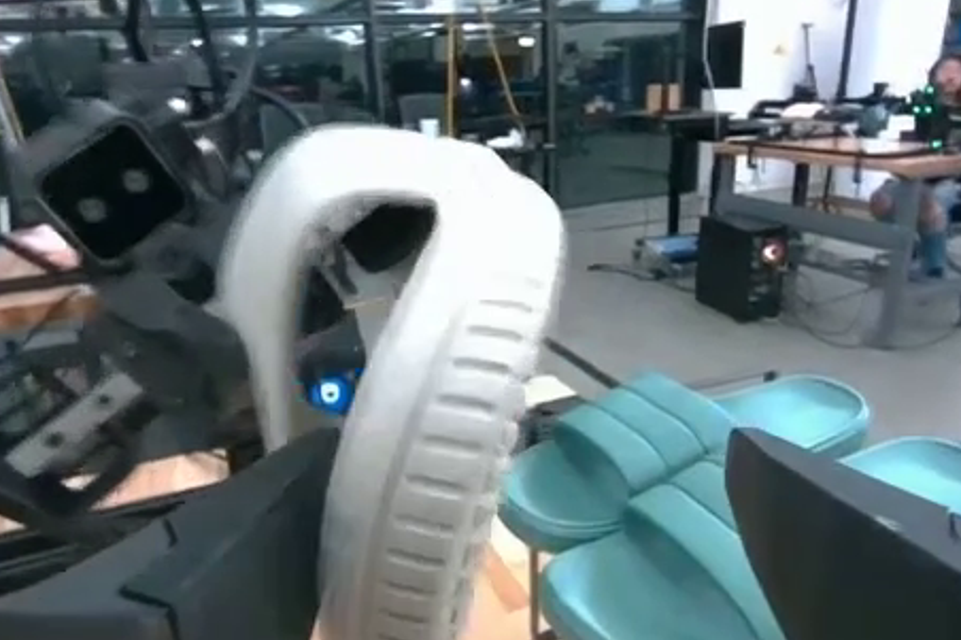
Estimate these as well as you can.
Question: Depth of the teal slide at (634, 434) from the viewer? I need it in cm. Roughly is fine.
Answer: 38

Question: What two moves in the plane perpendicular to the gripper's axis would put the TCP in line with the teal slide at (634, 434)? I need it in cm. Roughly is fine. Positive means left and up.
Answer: -7, -13

